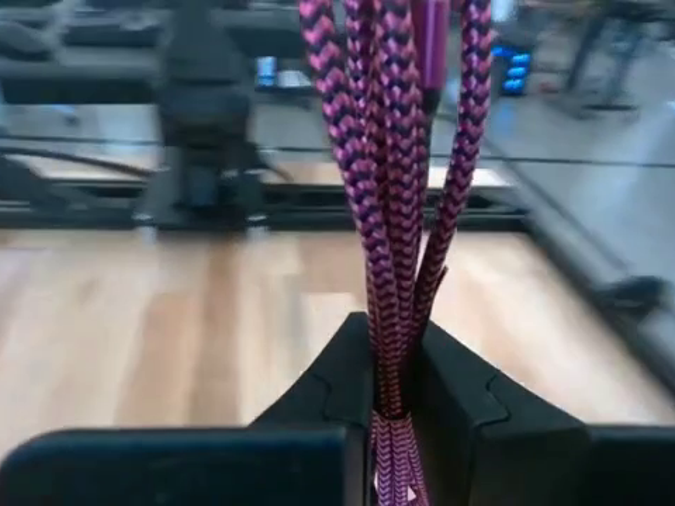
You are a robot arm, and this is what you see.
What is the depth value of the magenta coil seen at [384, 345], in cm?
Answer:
The magenta coil seen at [384, 345] sits about 8.0 centimeters away.
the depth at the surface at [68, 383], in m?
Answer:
0.301 meters from the camera.
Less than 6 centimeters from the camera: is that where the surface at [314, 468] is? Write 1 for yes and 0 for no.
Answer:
1
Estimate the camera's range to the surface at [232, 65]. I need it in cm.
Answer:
Somewhere near 40.9 centimeters.
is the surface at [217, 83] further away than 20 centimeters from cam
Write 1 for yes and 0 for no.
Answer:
1
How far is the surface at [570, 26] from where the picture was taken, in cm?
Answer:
401.9 centimeters from the camera.
